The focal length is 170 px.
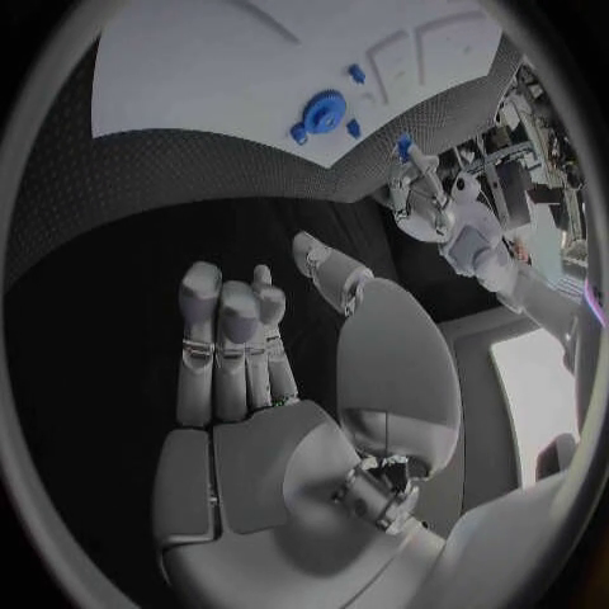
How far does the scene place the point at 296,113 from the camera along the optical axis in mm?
163

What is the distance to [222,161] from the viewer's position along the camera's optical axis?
0.617 feet

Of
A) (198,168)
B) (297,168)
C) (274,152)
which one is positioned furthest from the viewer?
(297,168)

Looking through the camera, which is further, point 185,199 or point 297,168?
point 297,168

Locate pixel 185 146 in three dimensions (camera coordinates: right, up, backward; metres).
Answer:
(-0.126, 0.140, -0.132)

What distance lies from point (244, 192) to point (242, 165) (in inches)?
2.88

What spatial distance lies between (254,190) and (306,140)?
0.147 metres

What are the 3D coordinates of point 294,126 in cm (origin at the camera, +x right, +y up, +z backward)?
(-0.6, 19.1, -18.1)

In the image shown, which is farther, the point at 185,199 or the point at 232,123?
the point at 185,199

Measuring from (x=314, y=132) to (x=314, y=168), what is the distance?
139mm

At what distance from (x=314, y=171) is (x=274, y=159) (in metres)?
0.129

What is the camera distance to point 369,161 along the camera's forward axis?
38.0 cm

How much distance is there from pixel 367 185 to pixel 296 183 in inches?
15.03

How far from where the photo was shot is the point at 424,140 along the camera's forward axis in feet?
1.035

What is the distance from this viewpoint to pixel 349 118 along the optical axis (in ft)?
0.659

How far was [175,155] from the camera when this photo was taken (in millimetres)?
133

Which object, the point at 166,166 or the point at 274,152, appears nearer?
the point at 166,166

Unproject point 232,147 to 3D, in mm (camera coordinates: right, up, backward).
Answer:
(-87, 162, -176)

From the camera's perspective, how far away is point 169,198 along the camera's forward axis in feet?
0.600

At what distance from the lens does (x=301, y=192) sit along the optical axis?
41.4cm

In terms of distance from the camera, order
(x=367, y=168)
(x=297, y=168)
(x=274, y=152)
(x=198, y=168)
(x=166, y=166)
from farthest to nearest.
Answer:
(x=367, y=168) → (x=297, y=168) → (x=274, y=152) → (x=198, y=168) → (x=166, y=166)

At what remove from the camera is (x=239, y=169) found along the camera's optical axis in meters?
0.222
